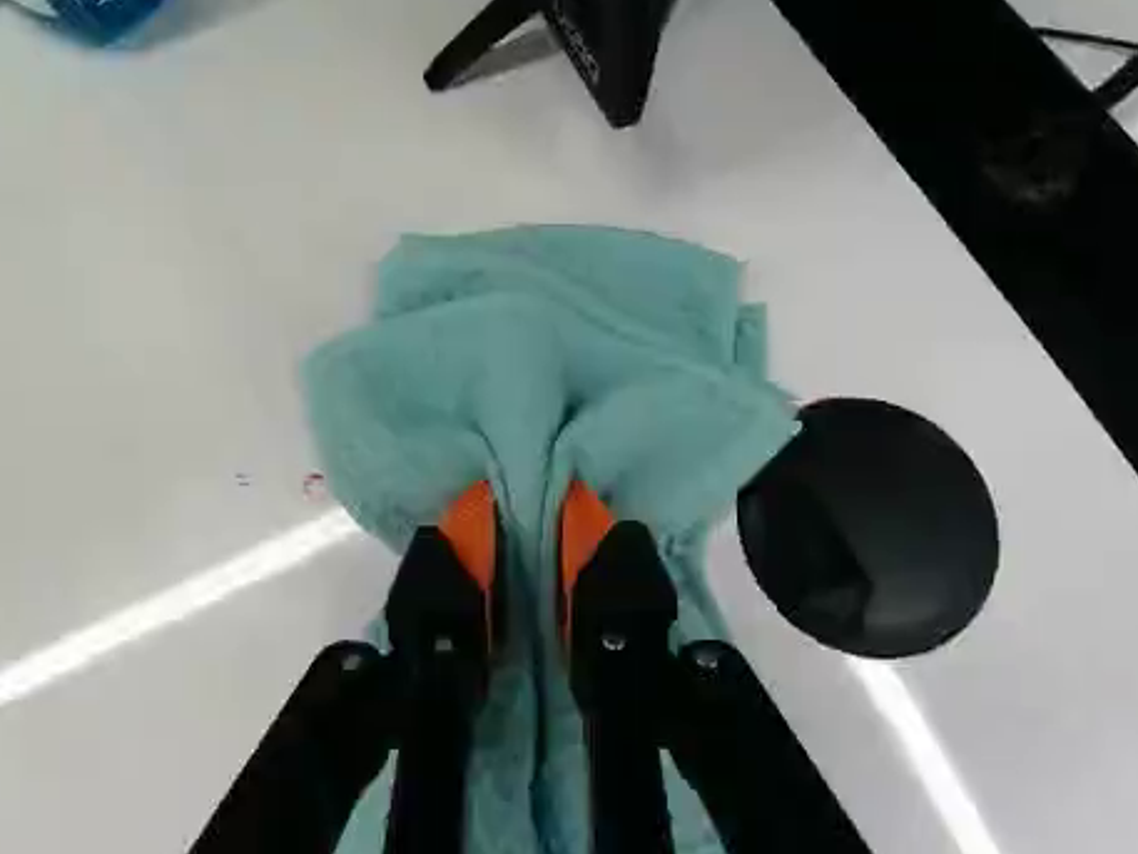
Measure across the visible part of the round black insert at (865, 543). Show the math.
Physical size ≈ 8.6 cm
Opposite edges: (802, 627), (946, 436)
Size in pixels = √((946 - 802)² + (627 - 436)²) = 239 px
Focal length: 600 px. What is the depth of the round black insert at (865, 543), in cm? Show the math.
Distance = focal length · physical size / size in pixels = 600 · 8.6 / 239 = 21.6 cm
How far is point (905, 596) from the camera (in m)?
0.199
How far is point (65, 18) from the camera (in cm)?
24.8
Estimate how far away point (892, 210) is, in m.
0.236
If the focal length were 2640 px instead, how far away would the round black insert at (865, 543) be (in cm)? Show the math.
Distance = focal length · physical size / size in pixels = 2640 · 8.6 / 239 = 95.0 cm
